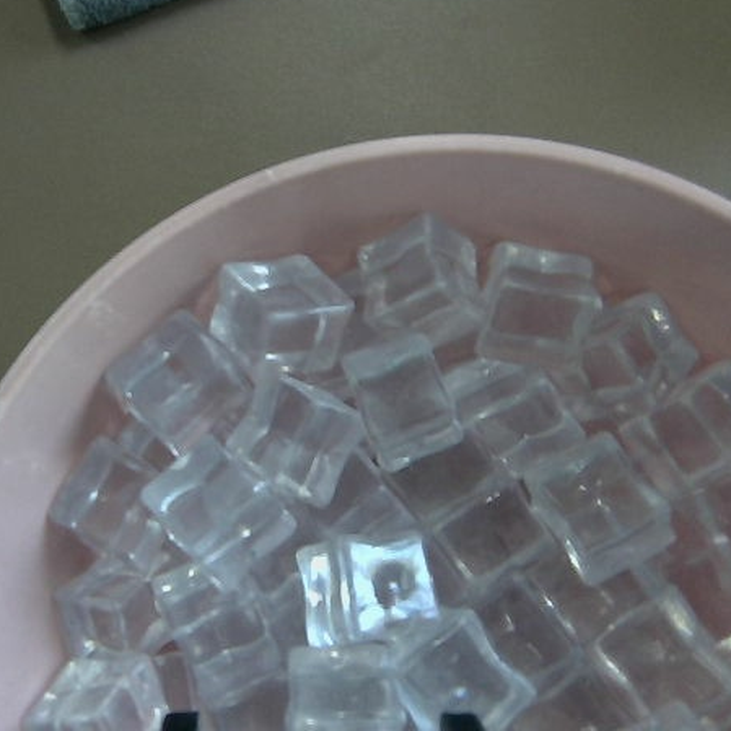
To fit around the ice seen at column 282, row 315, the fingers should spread 3.0 cm.
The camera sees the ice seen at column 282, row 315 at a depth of 16.5 cm.
